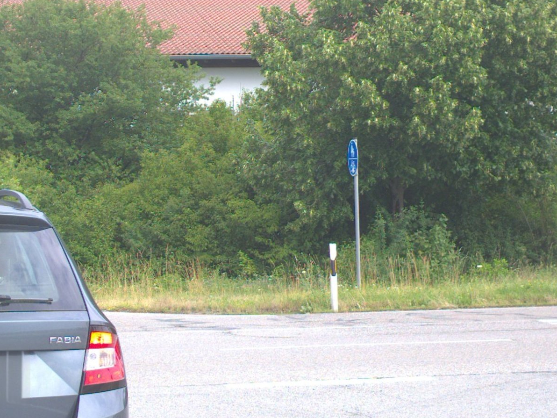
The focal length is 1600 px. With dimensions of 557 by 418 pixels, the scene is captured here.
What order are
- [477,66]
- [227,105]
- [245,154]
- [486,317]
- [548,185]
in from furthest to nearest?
1. [227,105]
2. [245,154]
3. [548,185]
4. [477,66]
5. [486,317]

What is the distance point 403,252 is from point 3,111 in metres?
11.2

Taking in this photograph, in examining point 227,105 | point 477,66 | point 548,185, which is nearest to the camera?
point 477,66

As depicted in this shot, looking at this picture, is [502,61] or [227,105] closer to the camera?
[502,61]

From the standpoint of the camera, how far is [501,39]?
1232 inches

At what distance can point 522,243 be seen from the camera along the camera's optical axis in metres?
36.1

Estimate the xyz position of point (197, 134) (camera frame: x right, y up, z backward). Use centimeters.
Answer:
(-204, 187, -4043)

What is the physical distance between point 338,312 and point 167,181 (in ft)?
44.1

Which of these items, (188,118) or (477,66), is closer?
(477,66)

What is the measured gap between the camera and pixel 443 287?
26387 mm

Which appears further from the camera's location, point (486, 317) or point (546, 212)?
point (546, 212)

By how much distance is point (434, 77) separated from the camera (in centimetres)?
3156

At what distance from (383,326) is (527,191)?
46.8 ft

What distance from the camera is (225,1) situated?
190 feet

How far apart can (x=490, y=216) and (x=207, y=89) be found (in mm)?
9561

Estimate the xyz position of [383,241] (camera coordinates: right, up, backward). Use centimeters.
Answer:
(209, -64, -3208)

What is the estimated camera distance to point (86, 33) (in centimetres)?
3746

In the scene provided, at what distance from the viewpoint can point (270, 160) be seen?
33.0m

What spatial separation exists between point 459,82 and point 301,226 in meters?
4.34

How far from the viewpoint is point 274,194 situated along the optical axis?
115 feet

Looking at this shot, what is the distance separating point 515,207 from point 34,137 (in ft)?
37.9

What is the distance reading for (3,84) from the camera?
39112 mm

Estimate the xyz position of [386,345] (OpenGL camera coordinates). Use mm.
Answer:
(1107, -1388, -16429)
